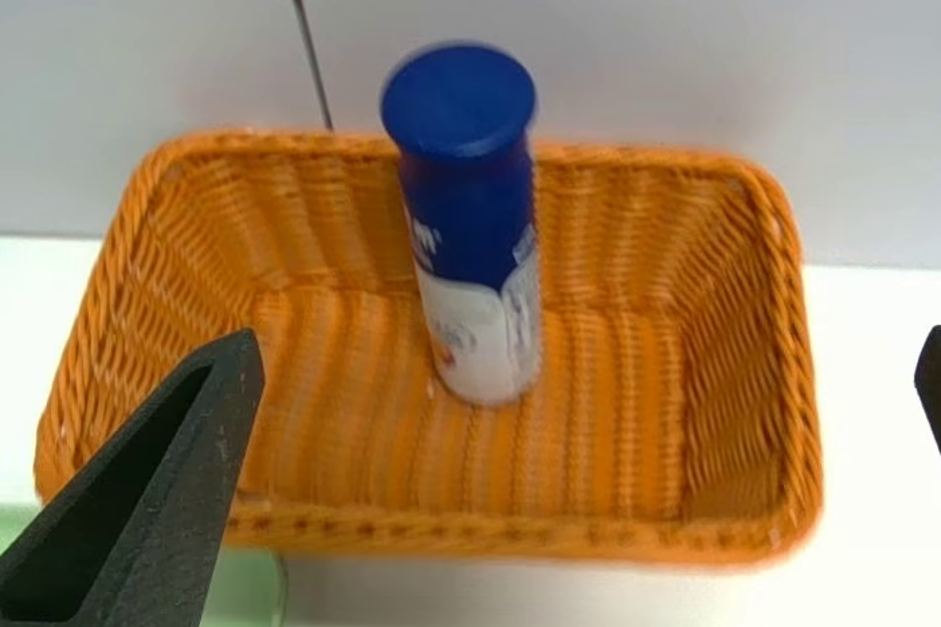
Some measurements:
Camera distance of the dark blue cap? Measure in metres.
0.29

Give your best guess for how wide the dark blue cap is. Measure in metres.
0.05

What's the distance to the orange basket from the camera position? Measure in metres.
0.41

